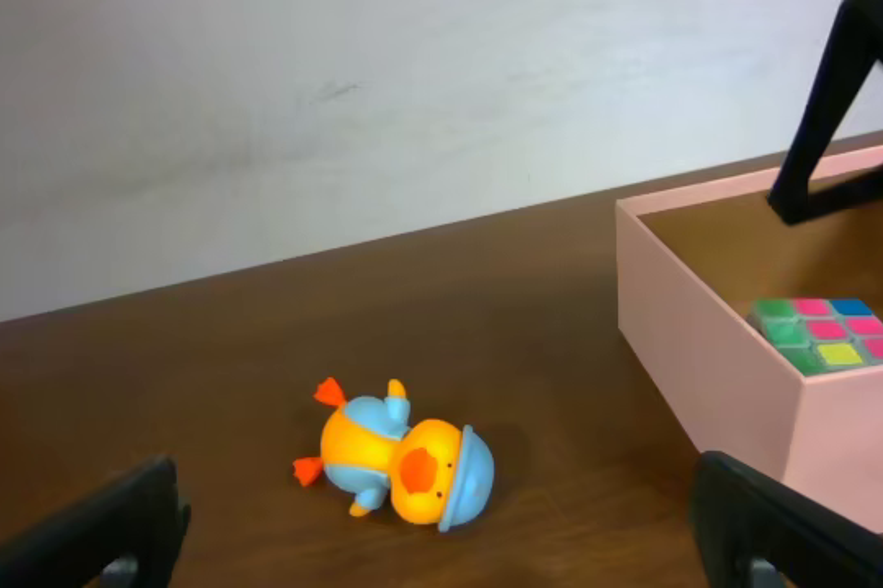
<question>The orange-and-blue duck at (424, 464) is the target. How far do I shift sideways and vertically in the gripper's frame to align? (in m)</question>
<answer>left 0.009, down 0.124</answer>
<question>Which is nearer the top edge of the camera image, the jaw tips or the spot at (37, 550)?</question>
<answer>the jaw tips</answer>
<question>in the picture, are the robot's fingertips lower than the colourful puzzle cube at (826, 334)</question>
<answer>yes</answer>
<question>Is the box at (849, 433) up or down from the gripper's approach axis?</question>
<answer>down</answer>
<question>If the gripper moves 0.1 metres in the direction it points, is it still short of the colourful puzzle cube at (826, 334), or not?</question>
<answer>yes</answer>
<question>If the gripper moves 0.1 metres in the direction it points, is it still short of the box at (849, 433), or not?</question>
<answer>no</answer>
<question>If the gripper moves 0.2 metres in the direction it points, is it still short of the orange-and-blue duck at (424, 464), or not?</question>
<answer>no</answer>
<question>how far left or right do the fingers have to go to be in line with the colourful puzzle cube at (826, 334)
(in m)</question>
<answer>right 0.219</answer>
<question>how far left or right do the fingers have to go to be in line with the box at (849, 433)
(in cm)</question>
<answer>right 15.3</answer>
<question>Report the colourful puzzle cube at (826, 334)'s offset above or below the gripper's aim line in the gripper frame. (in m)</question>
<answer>down 0.079</answer>
